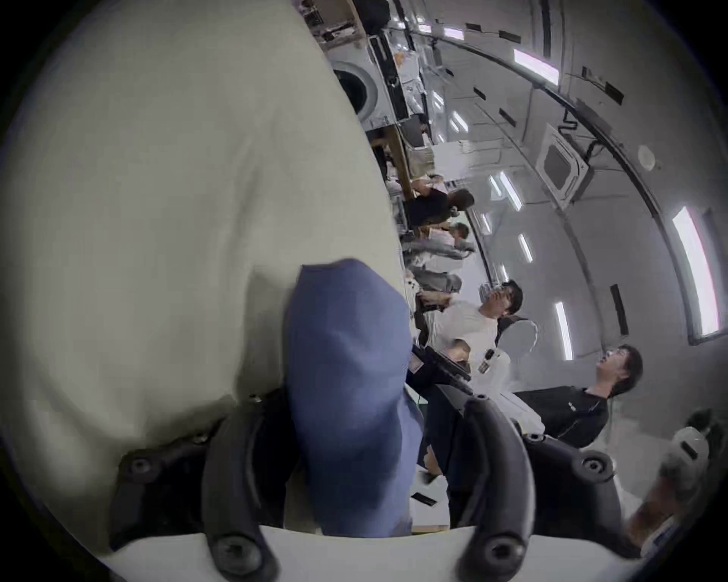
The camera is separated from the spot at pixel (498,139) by 4.74 metres.
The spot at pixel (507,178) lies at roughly 4.60 metres from the camera.
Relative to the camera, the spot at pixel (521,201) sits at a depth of 4.46 metres.
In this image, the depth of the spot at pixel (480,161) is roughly 5.36 metres.
